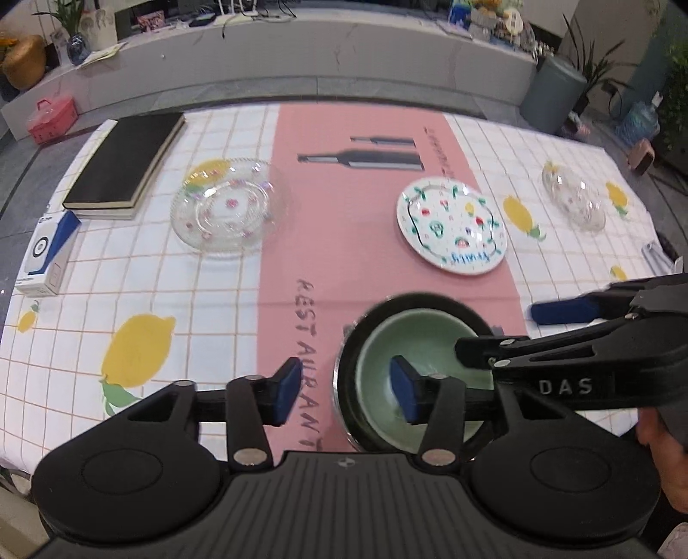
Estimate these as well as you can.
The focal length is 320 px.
Roughly how far is the desk at pixel [215, 301] from the book at pixel [124, 165] in the actual scene? Reply in plain English.
Looks like 27.0 centimetres.

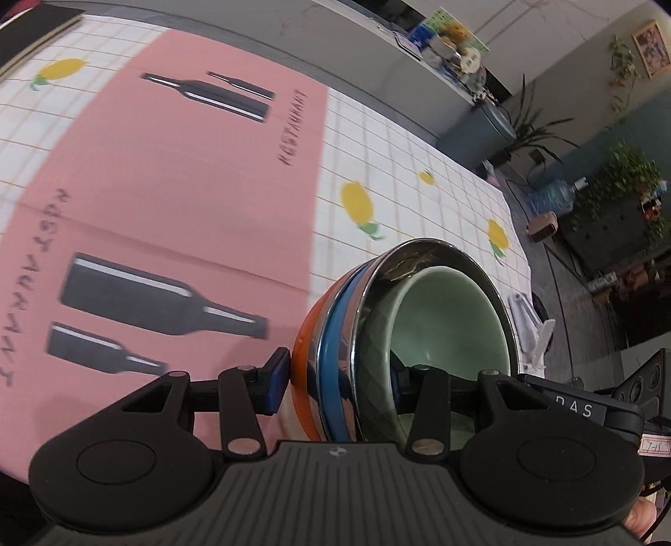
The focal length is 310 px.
Roughly how far is pixel [118, 131] from the pink placemat at pixel [189, 168] in the actual scene? Reply in plain English.
Looks like 9.3 centimetres.

